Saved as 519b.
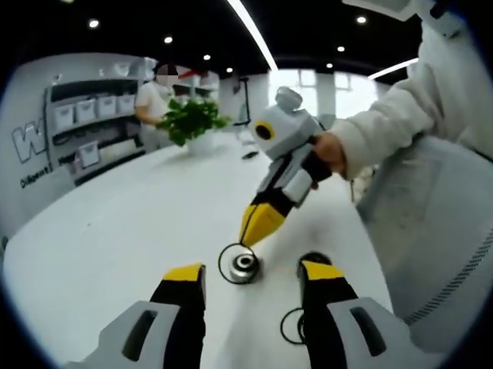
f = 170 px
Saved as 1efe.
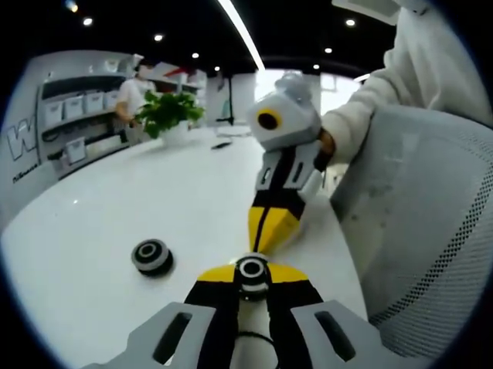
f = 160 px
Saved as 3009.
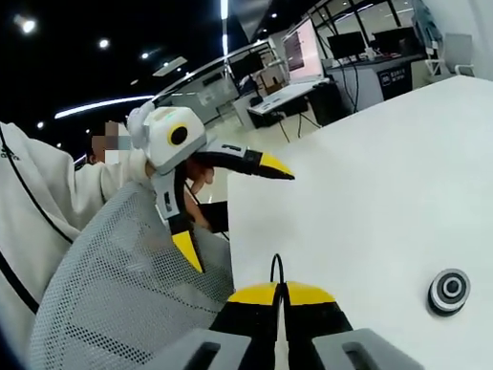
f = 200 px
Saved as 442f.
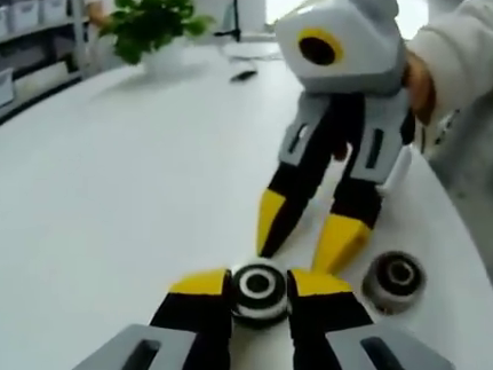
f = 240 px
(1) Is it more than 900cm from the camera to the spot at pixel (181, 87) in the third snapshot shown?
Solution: No
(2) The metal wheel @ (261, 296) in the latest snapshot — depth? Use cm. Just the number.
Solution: 12.4
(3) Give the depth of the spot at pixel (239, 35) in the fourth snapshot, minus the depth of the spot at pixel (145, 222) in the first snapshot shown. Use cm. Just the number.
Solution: 151.0
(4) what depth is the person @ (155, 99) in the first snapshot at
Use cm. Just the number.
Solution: 120.2
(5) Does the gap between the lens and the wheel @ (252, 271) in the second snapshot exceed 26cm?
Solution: No
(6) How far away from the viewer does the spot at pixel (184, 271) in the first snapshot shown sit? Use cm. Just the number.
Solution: 9.1
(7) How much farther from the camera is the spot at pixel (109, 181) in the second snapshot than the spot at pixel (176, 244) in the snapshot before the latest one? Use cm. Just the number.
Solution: 17.0
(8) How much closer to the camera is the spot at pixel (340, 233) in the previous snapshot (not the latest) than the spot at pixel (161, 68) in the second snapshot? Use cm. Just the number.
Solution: 246.3
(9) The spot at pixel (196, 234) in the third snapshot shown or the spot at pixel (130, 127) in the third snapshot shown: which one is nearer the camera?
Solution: spot at pixel (130, 127) in the third snapshot shown
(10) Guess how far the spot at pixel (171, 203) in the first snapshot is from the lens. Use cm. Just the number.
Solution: 37.4
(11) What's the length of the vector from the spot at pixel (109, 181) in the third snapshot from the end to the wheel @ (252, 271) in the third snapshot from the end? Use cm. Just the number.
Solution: 49.7
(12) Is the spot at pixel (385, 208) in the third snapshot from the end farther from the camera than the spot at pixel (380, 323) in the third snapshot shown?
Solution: Yes
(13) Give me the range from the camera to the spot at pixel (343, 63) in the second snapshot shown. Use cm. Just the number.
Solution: 305.3
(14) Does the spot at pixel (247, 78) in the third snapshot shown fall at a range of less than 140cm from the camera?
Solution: No
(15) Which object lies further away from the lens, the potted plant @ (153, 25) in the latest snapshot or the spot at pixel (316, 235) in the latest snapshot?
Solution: potted plant @ (153, 25) in the latest snapshot
